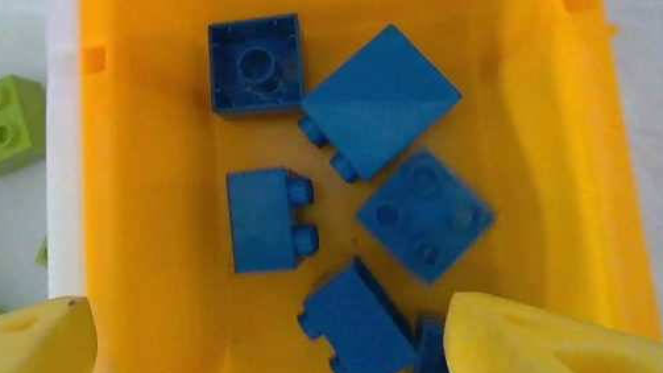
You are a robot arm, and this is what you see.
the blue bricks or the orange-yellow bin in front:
orange-yellow bin
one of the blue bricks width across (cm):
4
